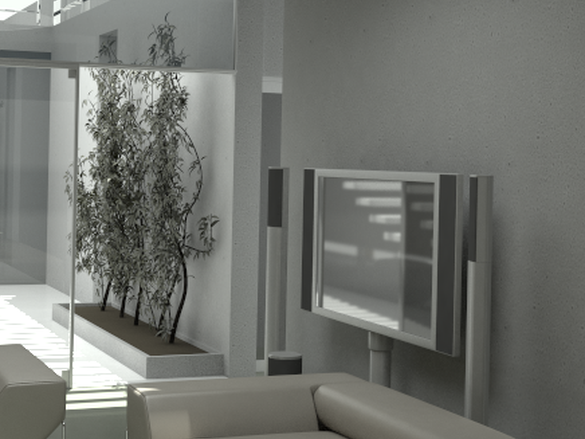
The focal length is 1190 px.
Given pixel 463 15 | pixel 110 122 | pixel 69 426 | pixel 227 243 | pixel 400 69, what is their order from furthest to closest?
1. pixel 110 122
2. pixel 227 243
3. pixel 69 426
4. pixel 400 69
5. pixel 463 15

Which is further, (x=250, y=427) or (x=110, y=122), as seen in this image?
(x=110, y=122)

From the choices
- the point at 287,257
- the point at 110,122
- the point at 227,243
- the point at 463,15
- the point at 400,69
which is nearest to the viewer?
the point at 463,15

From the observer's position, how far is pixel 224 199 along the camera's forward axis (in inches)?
328

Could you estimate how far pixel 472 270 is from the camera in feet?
15.5

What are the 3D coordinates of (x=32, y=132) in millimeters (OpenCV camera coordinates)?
(-1665, -559, 7572)

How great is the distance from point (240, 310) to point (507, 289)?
340cm

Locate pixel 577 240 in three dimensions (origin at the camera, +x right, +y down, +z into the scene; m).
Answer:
(1.11, 0.08, 4.68)

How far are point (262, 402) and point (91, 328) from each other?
487cm

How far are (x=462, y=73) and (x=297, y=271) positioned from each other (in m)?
2.12

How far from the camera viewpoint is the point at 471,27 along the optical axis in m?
5.37

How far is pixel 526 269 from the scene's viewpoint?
5.00m

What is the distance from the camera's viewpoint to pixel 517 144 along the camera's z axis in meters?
5.05

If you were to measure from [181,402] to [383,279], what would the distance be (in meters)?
1.33

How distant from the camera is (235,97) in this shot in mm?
8150

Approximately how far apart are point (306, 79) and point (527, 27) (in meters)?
2.26

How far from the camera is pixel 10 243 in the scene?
756cm

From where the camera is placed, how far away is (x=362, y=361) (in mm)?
6379

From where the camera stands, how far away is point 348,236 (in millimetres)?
6028

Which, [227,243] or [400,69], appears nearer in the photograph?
[400,69]

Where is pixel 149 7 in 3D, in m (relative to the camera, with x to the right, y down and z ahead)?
(-0.96, -1.42, 7.87)

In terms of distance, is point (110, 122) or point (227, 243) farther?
point (110, 122)
